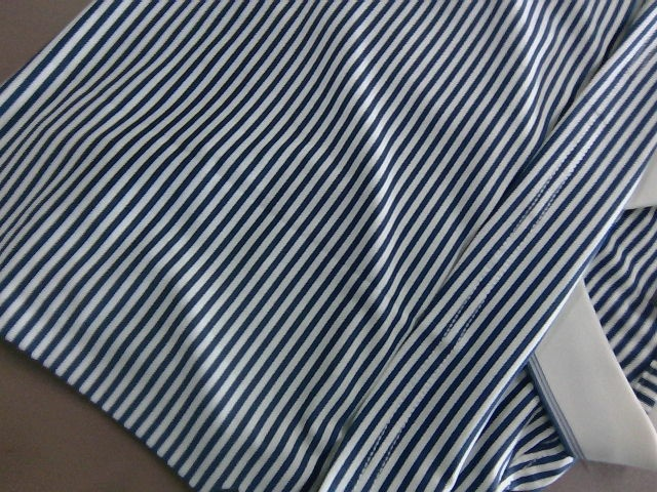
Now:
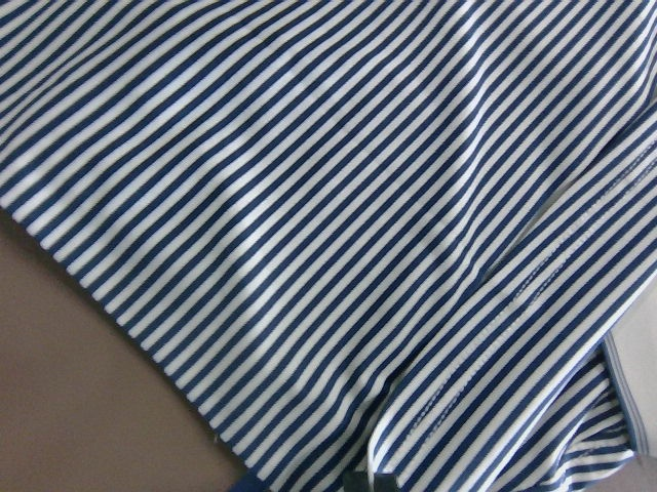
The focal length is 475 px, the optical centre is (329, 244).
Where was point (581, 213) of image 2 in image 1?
[494, 252]
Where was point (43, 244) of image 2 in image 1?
[33, 355]
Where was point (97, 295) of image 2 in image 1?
[83, 389]
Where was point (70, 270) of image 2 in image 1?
[58, 372]
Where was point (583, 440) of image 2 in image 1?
[525, 452]
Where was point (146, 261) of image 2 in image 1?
[117, 357]
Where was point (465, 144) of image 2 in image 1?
[378, 208]
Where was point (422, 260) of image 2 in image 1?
[354, 316]
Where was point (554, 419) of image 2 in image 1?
[492, 439]
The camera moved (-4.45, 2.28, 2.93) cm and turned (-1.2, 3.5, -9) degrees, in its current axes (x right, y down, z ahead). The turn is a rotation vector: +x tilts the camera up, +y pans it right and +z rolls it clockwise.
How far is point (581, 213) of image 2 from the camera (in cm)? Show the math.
Match in image 1: (494, 252)
Lens distortion: small
Corrected for the turn = (494, 252) rotated by (1.2, -3.5, 9) degrees = (460, 265)
Parallax in x = 460 − 581 = -121 px
Pixels from centre = 460 − 329 = 131 px
Depth = (focal length × move right − pixels from centre × move ahead) ÷ parallax = (475 × (-4.45) − 131 × 2.93) ÷ (-121) = (-2113.75 − 383.83) ÷ (-121) = -2497.58 ÷ (-121) = 20.6 cm
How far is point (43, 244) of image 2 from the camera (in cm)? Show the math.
Match in image 1: (33, 355)
Lens distortion: small
Corrected for the turn = (33, 355) rotated by (1.2, -3.5, 9) degrees = (-21, 297)
Parallax in x = -21 − 43 = -64 px
Pixels from centre = -21 − 329 = -350 px
Depth = (focal length × move right − pixels from centre × move ahead) ÷ parallax = (475 × (-4.45) − (-350) × 2.93) ÷ (-64) = (-2113.75 − (-1025.5)) ÷ (-64) = -1088.25 ÷ (-64) = 17.0 cm
